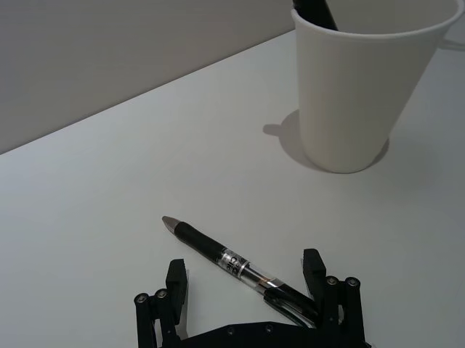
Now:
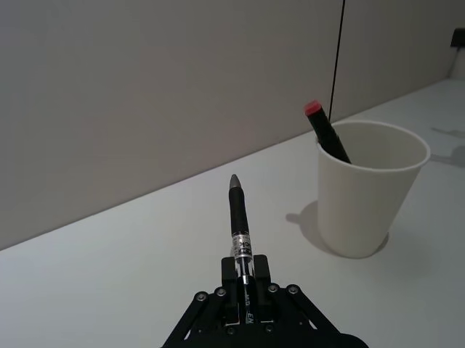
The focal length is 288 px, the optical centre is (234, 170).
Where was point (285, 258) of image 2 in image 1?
[258, 177]
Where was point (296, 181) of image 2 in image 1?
[278, 86]
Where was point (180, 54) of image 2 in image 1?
out of view
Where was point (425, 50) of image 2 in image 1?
out of view
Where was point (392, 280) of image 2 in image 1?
[391, 197]
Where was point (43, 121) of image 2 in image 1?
out of view
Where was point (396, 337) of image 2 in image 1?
[391, 263]
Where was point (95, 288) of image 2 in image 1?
[27, 227]
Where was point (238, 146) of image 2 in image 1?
[206, 47]
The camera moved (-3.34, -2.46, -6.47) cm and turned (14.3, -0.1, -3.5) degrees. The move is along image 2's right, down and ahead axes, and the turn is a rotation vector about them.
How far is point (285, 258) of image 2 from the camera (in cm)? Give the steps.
Match in image 1: (258, 177)
Lens distortion: small
Without the rotation = (258, 177) rotated by (-14.3, 0.1, 3.5) degrees = (257, 252)
Disparity in x = 257 − 285 = -28 px
Pixels from centre = 257 − 234 = 23 px
Depth = (focal length × move right − pixels from centre × move ahead) ÷ disparity = (288 × (-3.34) − 23 × (-6.47)) ÷ (-28) = (-961.92 − (-148.81)) ÷ (-28) = -813.11 ÷ (-28) = 29.0 cm
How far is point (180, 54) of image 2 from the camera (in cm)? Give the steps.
Match in image 1: out of view, so can't triangulate
Depth by eye ≈ 32.6 cm
